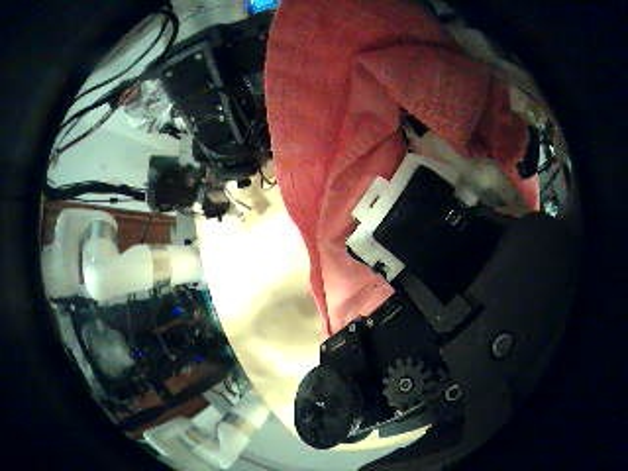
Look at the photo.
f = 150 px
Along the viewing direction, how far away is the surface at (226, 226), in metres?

Approximately 0.277 metres.

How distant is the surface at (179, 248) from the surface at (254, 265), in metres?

Approximately 0.209 metres.

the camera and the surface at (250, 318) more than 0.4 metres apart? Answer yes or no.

No.

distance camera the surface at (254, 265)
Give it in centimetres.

Approximately 25.1 centimetres.

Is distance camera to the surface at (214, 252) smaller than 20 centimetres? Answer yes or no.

No.

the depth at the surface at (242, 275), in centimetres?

Approximately 25.9 centimetres.

